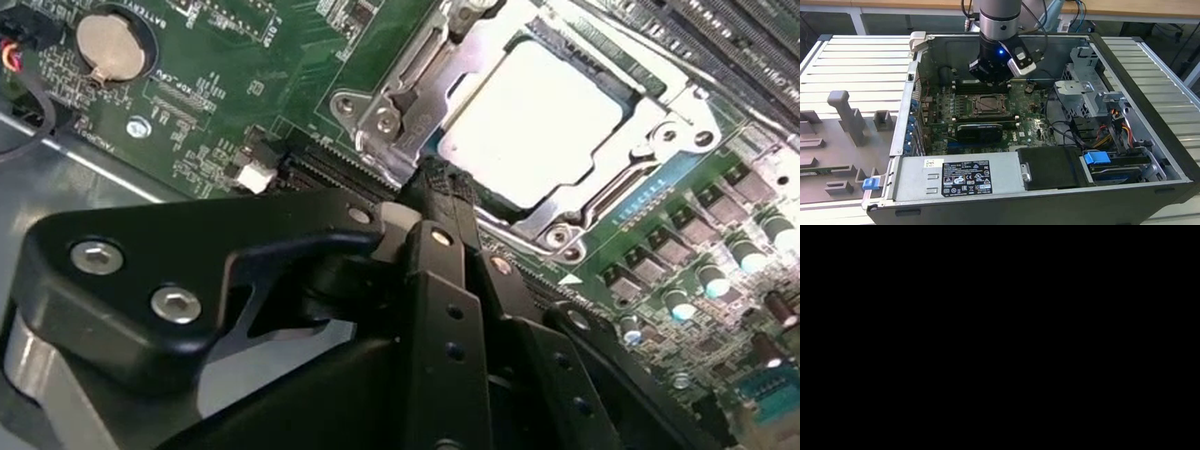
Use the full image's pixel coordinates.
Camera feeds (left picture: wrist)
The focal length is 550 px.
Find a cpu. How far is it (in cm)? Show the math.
Pixel: (529, 123)
Opposite edges: (485, 186), (573, 66)
Size in the image = sqrt((573 - 485)^2 + (186 - 66)^2) = 149 px
Physical size ≈ 4.4 cm
Depth = focal length * physical size / size in the image = 550 * 4.4 / 149 = 16.2 cm
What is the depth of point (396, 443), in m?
0.065
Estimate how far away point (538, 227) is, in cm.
18.1
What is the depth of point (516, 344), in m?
0.098
